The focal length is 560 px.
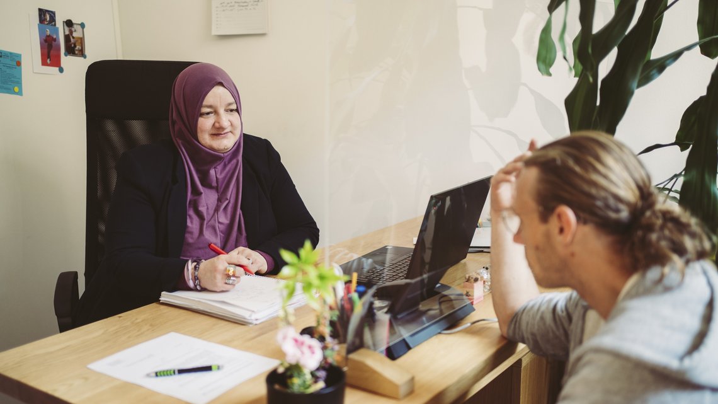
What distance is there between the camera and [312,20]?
2135 mm

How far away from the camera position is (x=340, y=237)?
143 cm

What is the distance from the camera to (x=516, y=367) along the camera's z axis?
4.11 feet

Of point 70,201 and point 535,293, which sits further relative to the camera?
point 70,201

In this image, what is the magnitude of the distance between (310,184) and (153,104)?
2.22 feet

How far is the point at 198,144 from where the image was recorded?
1.71 m

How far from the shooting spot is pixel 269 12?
2.20 metres

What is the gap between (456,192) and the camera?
3.63 ft

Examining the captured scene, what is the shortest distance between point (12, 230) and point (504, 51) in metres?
1.94

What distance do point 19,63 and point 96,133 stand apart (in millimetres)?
576

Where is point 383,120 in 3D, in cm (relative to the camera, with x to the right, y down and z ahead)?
(6, -21, 142)

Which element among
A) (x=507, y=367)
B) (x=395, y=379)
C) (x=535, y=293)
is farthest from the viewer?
(x=507, y=367)

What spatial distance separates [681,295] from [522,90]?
1.27 m

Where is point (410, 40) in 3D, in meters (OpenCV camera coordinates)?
(0.13, -0.42, 1.46)

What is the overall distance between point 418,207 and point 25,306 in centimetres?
169

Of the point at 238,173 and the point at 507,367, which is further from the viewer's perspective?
the point at 238,173

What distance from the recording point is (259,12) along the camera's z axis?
2.21 meters

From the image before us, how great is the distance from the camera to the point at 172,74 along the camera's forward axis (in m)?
1.91

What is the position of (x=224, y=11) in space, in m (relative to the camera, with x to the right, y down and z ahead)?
(-0.55, -0.78, 2.28)

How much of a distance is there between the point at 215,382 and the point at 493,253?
0.55m

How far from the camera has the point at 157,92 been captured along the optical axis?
6.28ft

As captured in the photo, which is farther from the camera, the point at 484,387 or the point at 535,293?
the point at 484,387

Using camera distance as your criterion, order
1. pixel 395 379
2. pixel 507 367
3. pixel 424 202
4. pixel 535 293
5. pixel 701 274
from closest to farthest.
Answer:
pixel 701 274
pixel 395 379
pixel 535 293
pixel 507 367
pixel 424 202
